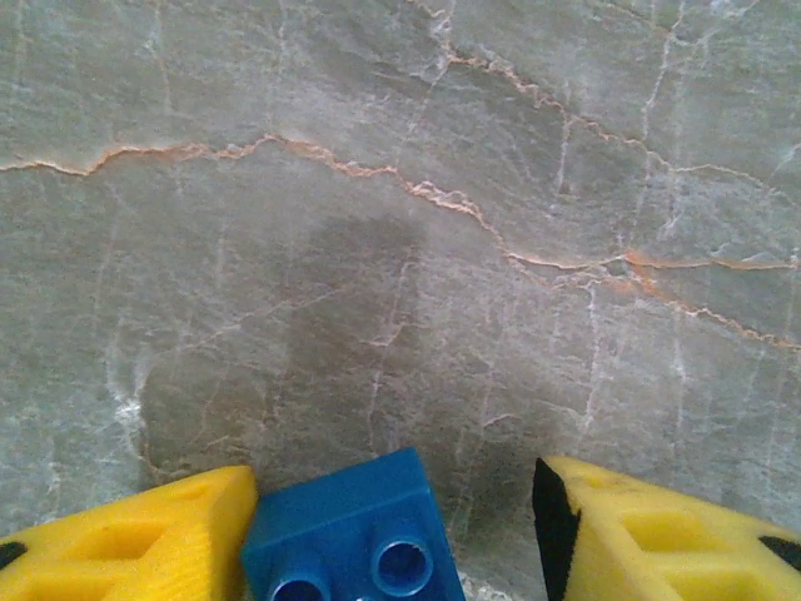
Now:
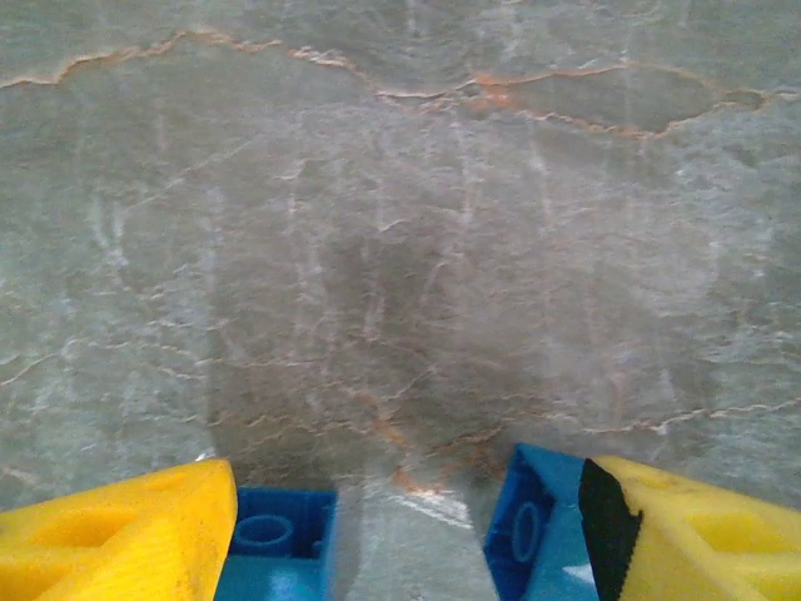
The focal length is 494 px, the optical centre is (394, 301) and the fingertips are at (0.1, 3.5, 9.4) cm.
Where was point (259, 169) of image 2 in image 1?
[342, 328]
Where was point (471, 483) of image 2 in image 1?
out of view
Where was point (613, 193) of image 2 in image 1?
[757, 412]
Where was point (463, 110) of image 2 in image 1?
[604, 291]
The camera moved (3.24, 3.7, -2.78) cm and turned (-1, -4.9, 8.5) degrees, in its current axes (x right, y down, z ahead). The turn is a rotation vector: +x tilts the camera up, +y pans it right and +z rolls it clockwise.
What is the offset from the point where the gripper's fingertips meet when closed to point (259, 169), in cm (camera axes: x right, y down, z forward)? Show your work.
Same point in image 1: (342, 328)
Lens distortion: small
With the camera's turn undone = (342, 328) rotated by (1, 4.9, -8.5) degrees = (388, 323)
Disparity in y = 323 - 169 = 154 px
Pixels from centre = 323 - 301 = 22 px
Depth = (focal length × move down - pixels from centre × move ahead) / disparity = (494 × 3.7 - 22 × (-2.78)) / 154 = (1827.8 - (-61.16)) / 154 = 1888.96 / 154 = 12.3 cm
Right of the camera = (x - centre x) × depth / focal length = (259 - 394) × 12.3 / 494 = -3.4 cm
Down from the camera = (y - centre y) × depth / focal length = (169 - 301) × 12.3 / 494 = -3.3 cm
From the fingertips = (right, down, depth) - fingertips = (-3.4, -3.3, 12.3) - (0.1, 3.5, 9.4) = (-3.5, -6.8, 2.9) cm
Would the fingertips close on that exact spot? no
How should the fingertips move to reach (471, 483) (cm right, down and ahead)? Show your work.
Same point in image 1: out of view, so can't triangulate
Depth by eye ≈ 12.9 cm
Right of the camera = (x - centre x) × depth / focal length = (471 - 394) × 12.9 / 494 = 2.0 cm
Down from the camera = (y - centre y) × depth / focal length = (483 - 301) × 12.9 / 494 = 4.8 cm
From the fingertips = (right, down, depth) - fingertips = (2.0, 4.8, 12.9) - (0.1, 3.5, 9.4) = (1.9, 1.3, 3.5) cm
Would the fingertips close on that exact spot? no
